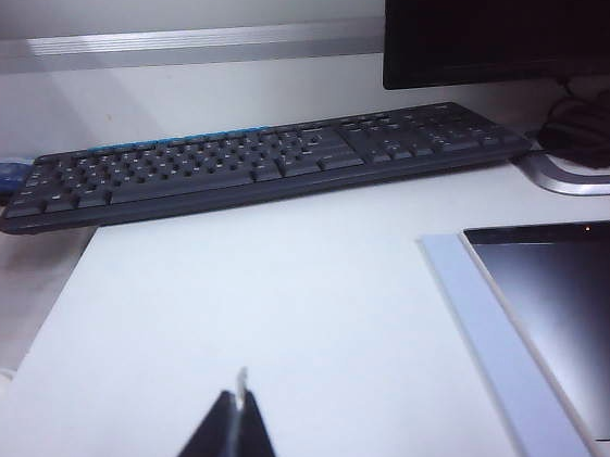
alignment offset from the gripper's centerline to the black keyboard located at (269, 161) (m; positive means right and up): -0.010, -0.088
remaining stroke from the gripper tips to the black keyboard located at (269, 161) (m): 0.326
